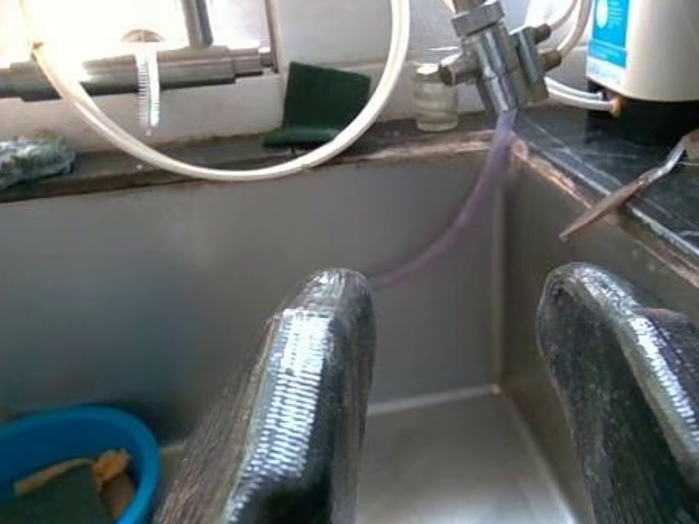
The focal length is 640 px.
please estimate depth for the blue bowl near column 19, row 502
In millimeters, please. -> Approximately 446 millimeters
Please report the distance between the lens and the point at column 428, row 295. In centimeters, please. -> Approximately 47.6 centimeters
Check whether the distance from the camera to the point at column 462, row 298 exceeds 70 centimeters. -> No
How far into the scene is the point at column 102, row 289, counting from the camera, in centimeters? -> Approximately 44.7 centimeters
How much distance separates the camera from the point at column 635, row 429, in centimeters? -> Approximately 6.5 centimeters
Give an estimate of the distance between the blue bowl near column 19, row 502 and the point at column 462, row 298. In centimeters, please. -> Approximately 33.9 centimeters
